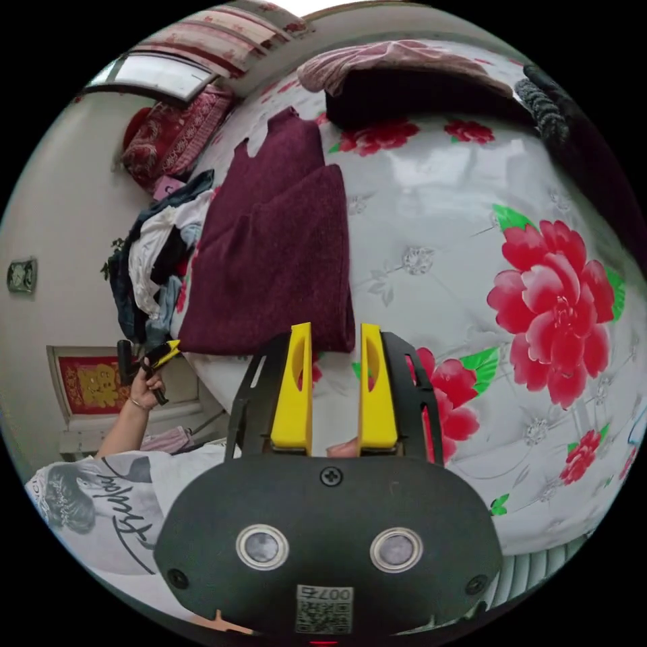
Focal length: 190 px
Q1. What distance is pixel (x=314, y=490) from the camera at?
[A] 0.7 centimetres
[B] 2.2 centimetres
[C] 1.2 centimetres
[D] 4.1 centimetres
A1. [D] 4.1 centimetres

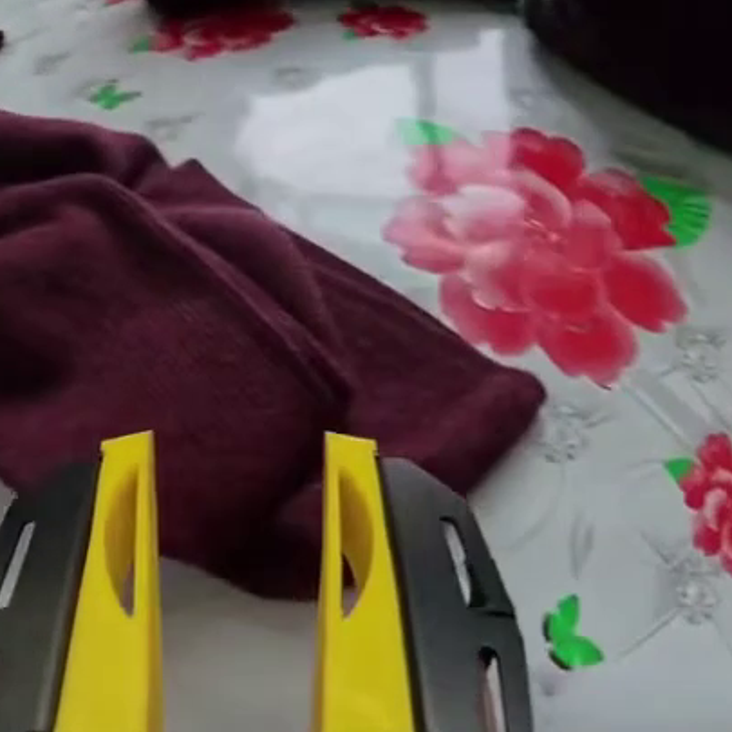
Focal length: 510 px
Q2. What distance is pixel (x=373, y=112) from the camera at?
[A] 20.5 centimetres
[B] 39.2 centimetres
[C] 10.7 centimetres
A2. [B] 39.2 centimetres

